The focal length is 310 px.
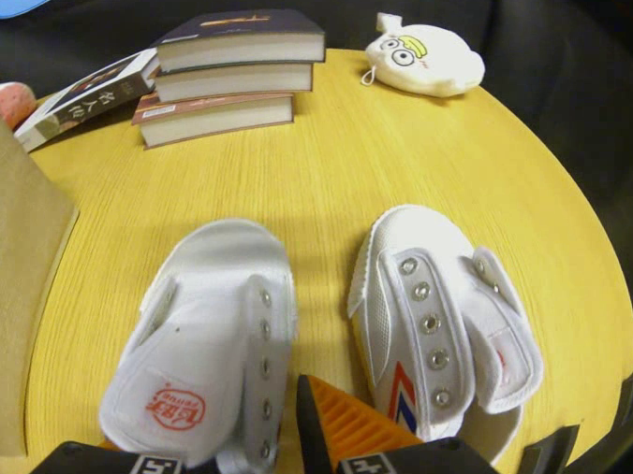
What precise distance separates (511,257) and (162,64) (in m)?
0.37

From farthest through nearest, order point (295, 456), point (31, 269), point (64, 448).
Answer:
point (31, 269) → point (295, 456) → point (64, 448)

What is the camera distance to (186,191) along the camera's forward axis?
250 mm

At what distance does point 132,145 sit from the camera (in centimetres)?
29.4

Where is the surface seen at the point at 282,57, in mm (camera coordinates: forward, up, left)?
(244, 197, 23)

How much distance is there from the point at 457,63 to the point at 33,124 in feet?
1.92

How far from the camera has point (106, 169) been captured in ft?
0.89

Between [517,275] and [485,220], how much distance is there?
0.06 metres

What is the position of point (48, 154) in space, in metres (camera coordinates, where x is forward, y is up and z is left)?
(0.304, 0.152, 0.377)

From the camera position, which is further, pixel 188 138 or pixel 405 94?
pixel 405 94

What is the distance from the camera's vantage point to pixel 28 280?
157mm

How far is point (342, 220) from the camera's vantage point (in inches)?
9.22

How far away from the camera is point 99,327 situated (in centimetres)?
17.3

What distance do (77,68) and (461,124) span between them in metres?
0.82

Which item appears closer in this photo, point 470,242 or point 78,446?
point 78,446

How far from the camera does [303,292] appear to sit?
0.20m

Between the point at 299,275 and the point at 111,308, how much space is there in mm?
142

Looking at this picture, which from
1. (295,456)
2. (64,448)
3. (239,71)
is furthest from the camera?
(239,71)

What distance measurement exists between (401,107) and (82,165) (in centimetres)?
39.8

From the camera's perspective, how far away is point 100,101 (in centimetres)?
27.1

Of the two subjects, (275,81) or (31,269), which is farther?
(275,81)

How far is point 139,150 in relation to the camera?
0.29m

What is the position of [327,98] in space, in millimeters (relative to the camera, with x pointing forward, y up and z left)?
(353, 201, -21)
